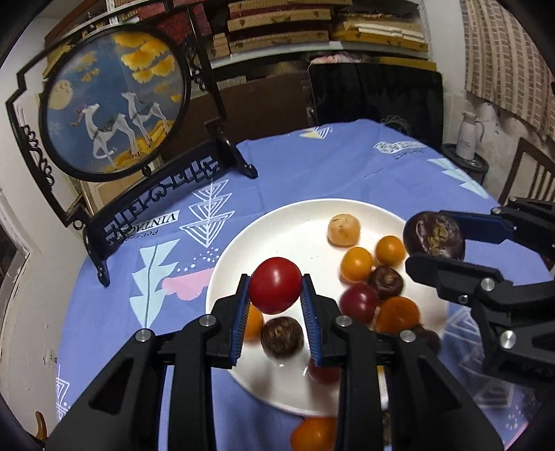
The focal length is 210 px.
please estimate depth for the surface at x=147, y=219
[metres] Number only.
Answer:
0.396
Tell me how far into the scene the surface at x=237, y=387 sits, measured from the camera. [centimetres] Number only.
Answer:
16.5
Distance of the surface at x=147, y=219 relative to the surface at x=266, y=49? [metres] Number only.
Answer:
1.000
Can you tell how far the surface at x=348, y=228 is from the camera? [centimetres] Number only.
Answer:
24.3
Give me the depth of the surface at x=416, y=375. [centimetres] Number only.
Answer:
4.4
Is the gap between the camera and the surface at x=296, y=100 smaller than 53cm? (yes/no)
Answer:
no
